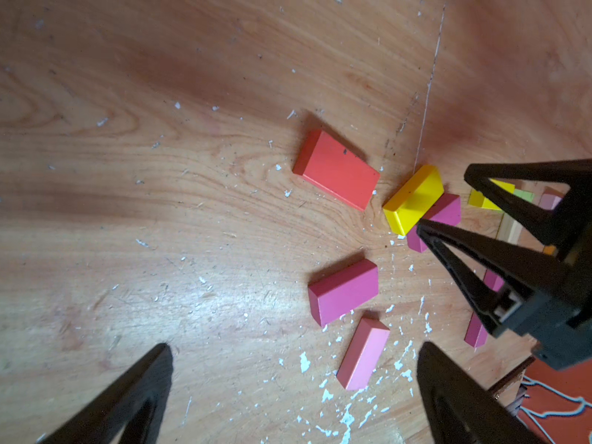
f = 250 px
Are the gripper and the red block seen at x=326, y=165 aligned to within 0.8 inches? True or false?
false
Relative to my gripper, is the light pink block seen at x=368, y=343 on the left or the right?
right
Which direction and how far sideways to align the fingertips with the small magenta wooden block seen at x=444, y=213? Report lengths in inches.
right by 5.5 inches
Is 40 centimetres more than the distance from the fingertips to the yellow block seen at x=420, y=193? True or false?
true
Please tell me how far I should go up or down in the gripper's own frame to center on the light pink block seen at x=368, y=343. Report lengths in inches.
down by 4.4 inches
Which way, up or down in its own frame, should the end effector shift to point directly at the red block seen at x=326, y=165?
up
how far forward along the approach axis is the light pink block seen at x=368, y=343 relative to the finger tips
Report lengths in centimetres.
8.9 centimetres
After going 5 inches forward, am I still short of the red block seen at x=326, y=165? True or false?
false
